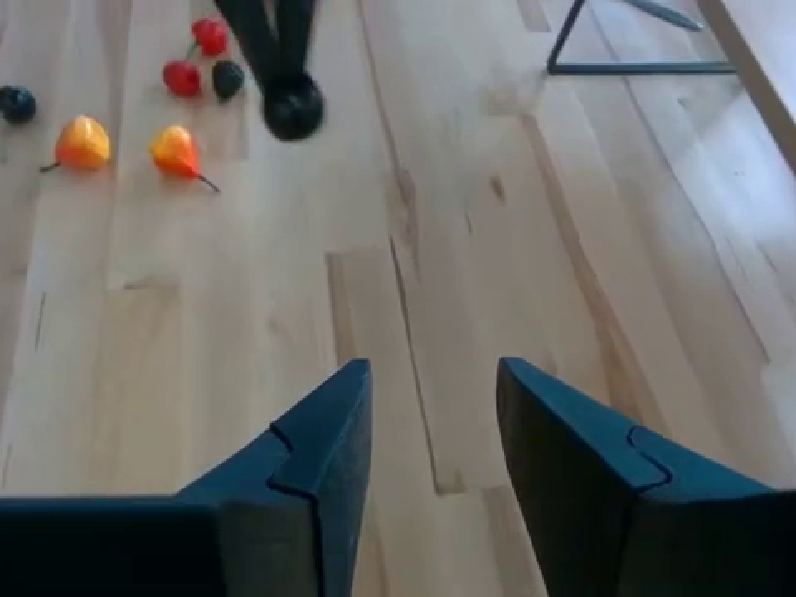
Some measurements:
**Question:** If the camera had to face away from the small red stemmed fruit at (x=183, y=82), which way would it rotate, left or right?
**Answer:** right

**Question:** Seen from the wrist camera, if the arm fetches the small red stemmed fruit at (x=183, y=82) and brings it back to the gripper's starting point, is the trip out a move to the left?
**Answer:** yes

